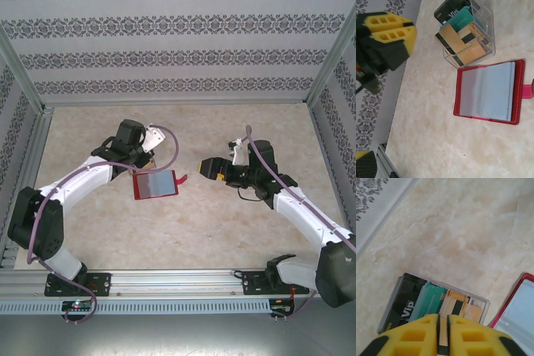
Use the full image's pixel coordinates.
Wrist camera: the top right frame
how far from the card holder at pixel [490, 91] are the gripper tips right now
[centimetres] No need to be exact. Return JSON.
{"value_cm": 23}
